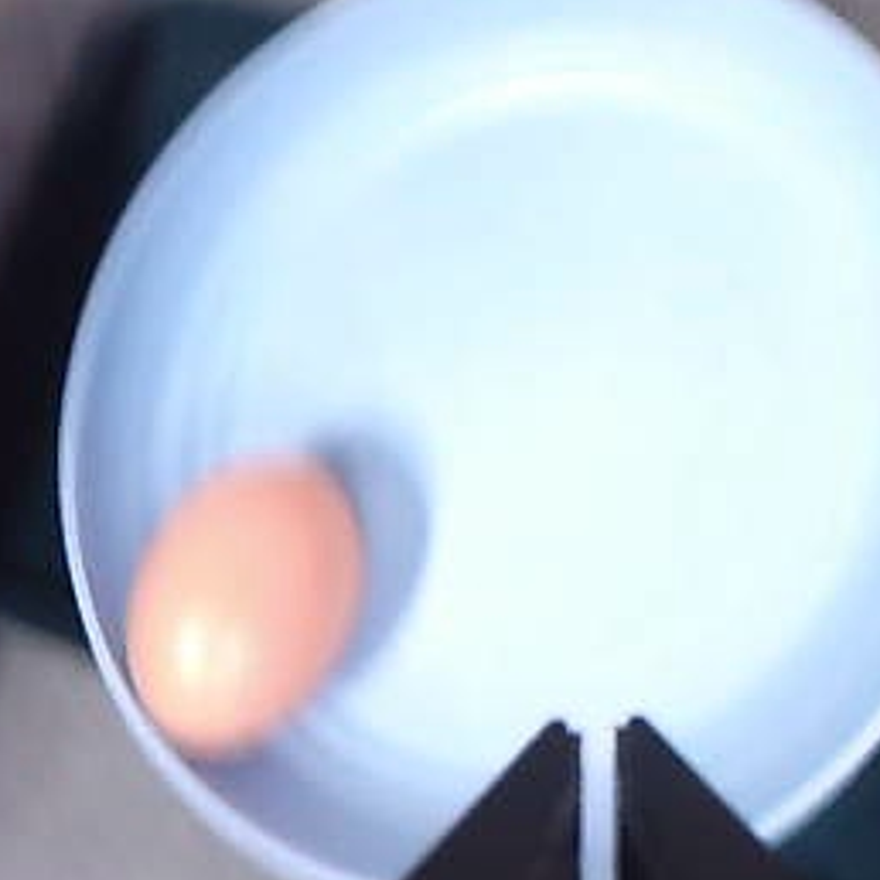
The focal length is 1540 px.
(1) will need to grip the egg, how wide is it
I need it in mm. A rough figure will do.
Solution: 55
